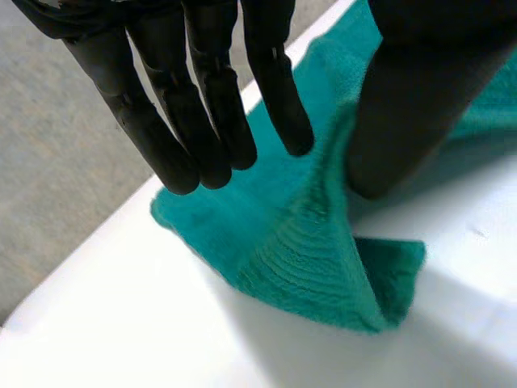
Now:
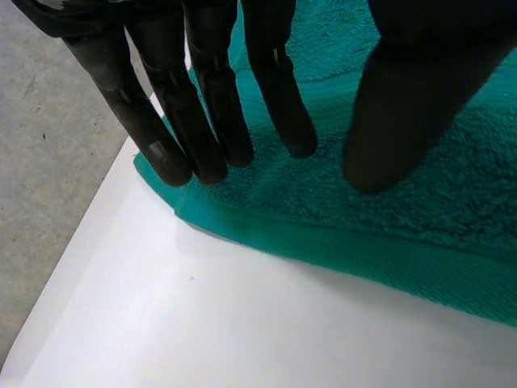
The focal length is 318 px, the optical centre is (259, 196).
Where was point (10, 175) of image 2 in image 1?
[79, 151]
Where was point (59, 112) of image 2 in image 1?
hidden
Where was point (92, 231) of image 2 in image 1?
[131, 216]
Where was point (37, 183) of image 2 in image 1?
[97, 164]
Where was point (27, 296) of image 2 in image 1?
[52, 258]
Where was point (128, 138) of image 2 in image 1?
hidden
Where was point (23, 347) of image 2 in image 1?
[37, 302]
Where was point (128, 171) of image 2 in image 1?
hidden
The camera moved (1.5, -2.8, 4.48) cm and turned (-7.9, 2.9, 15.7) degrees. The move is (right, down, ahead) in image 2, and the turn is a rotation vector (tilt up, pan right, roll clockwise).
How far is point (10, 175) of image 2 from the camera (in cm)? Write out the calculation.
In image 1: (79, 151)
Lens distortion: small
Corrected for the turn = (79, 151) rotated by (7.9, -2.9, -15.7) degrees = (42, 160)
Disparity in x = 42 - 10 = 32 px
Pixels from centre = 42 - 259 = -217 px
Depth = (focal length × move right - pixels from centre × move ahead) / disparity = (318 × 1.5 - (-217) × 4.48) / 32 = (477 - (-972.16)) / 32 = 1449.16 / 32 = 45.3 cm
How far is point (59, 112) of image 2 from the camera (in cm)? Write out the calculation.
In image 1: hidden, so can't triangulate
Depth by eye ≈ 46.5 cm
